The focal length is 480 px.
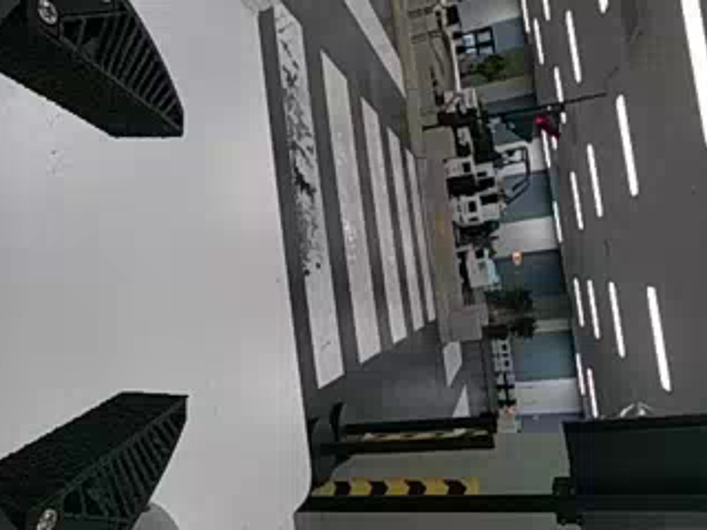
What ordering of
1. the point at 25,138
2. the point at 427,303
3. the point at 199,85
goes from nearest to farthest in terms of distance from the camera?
the point at 25,138, the point at 199,85, the point at 427,303

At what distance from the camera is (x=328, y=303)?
290.6 cm

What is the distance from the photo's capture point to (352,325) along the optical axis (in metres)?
3.26

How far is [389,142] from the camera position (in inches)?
204.00

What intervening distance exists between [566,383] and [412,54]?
11117 millimetres

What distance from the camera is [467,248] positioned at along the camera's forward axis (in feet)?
29.93

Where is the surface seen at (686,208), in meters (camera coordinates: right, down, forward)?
(3.072, -0.522, 4.335)

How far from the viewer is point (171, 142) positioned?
0.52m

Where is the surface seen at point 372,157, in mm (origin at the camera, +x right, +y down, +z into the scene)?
(173, -982, 4389)

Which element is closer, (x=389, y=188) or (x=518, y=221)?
(x=389, y=188)

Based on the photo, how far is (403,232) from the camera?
205.84 inches

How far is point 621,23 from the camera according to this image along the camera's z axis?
537.3 centimetres

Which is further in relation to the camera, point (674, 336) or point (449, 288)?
point (449, 288)

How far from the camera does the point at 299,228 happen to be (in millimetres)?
2652

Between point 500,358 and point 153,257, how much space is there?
1519.3 centimetres

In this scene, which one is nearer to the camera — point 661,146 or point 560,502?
point 560,502

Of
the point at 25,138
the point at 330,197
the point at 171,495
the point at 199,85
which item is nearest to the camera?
the point at 25,138

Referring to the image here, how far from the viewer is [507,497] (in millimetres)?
1427

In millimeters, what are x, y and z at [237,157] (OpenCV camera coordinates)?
(-156, -144, 648)

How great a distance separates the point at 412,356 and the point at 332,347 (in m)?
2.13

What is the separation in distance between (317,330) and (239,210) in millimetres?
2098

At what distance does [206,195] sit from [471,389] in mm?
9366

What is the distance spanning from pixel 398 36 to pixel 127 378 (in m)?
7.01
